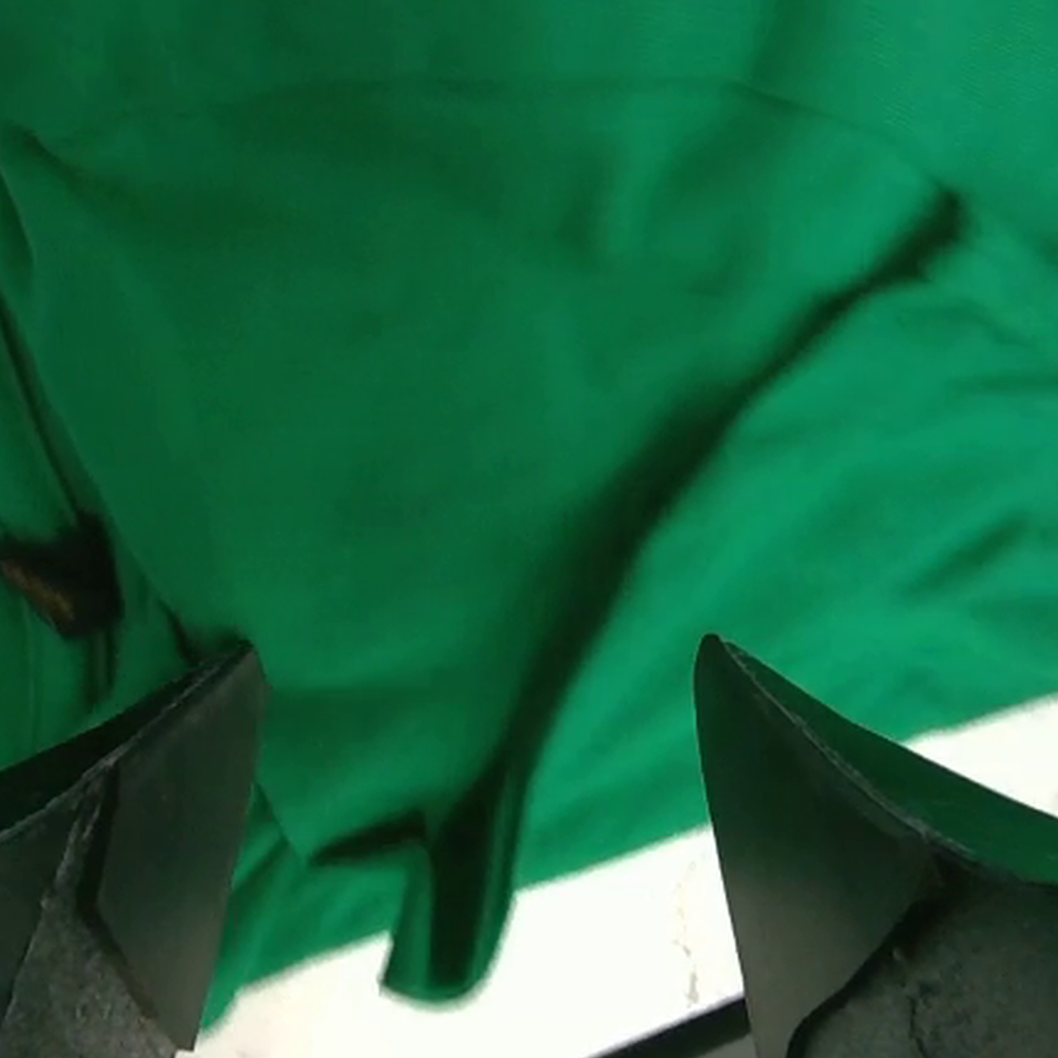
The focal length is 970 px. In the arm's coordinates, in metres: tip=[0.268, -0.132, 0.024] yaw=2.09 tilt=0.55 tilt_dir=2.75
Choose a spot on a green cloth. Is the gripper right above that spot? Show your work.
Green cloth: at (495, 330)
Going straight down, the gripper lands at: (426, 610)
Error right in the picture ~ 0.013 m
Error up in the picture ~ 0.047 m
Picture right, in the arm's axes = (cos(yaw), sin(yaw)) = (cos(2.09), sin(2.09)) = (-0.496, 0.868)
Picture up, in the arm's axes = (-sin(yaw), cos(yaw)) = (-0.868, -0.496)
Move = error right * picture right + error up * picture up = 0.013 * (-0.496, 0.868) + 0.047 * (-0.868, -0.496) = (-0.047, -0.012) m
Goal = tip + move = (0.268, -0.132) + (-0.047, -0.012) = (0.221, -0.144) m
Distance to move = sqrt((-0.047)**2 + (-0.012)**2) = 0.049 m
Lined up (within 0.02 m)? 0.049 >= 0.02, so no
